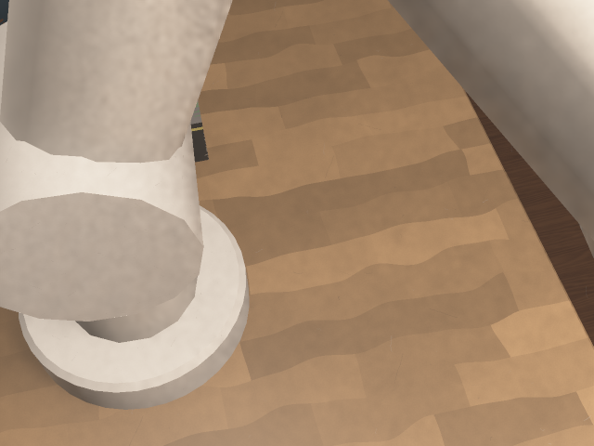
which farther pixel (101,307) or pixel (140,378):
Pixel (140,378)
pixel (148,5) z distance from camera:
10 inches
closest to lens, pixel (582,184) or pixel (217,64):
Pixel (582,184)
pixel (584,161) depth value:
7 inches
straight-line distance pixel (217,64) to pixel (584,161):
20 inches
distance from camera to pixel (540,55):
7 inches
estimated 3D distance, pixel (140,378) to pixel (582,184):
13 inches
